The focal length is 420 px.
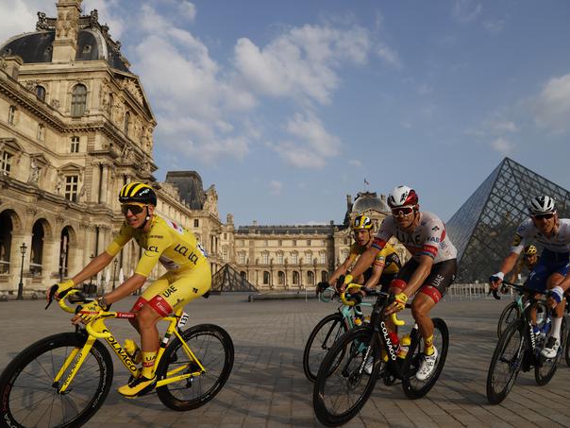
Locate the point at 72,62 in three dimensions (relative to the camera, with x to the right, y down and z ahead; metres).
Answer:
(-20.14, -14.28, 40.01)

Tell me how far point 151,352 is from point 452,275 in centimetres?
309

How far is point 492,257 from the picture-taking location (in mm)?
36485

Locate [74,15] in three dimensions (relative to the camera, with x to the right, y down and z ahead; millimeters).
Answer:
(-20878, -19606, 41850)

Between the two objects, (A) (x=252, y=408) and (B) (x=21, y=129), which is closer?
(A) (x=252, y=408)

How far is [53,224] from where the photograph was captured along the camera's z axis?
105 ft

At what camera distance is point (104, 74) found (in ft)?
129

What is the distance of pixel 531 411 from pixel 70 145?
41794 mm

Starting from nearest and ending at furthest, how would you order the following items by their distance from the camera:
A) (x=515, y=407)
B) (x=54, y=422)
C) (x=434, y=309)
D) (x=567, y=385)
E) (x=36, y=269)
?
(x=54, y=422), (x=515, y=407), (x=567, y=385), (x=434, y=309), (x=36, y=269)

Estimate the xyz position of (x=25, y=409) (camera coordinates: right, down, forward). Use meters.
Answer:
(-1.82, 1.37, 2.97)

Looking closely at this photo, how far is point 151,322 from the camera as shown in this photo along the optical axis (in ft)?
11.5

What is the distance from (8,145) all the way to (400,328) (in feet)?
105

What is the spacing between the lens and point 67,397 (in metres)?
3.19

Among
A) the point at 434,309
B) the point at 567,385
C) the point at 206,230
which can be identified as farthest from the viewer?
the point at 206,230

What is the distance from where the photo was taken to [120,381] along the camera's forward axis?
4.97 m

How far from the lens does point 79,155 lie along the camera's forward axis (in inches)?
1500

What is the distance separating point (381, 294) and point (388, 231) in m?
1.13

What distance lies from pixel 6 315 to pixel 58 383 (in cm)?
1385

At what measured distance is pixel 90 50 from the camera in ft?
138

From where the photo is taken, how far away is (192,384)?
403cm

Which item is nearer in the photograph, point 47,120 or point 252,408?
point 252,408

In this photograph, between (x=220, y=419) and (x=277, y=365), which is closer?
(x=220, y=419)

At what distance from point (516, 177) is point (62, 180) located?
42.1 meters
